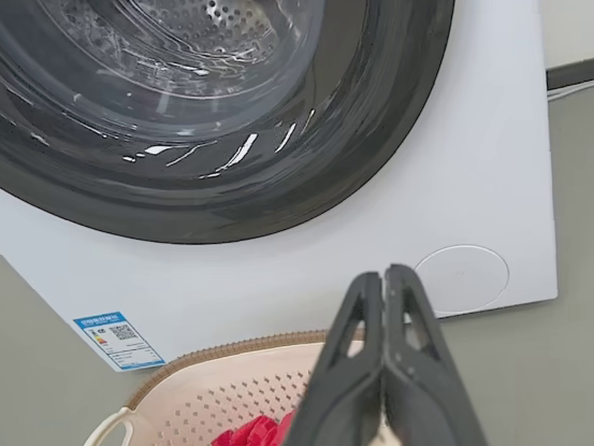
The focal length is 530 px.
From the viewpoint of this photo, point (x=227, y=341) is 75 centimetres away.
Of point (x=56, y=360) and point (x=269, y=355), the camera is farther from point (x=56, y=360).
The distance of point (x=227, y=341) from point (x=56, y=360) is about 38 centimetres.
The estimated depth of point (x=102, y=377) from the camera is 88 centimetres.
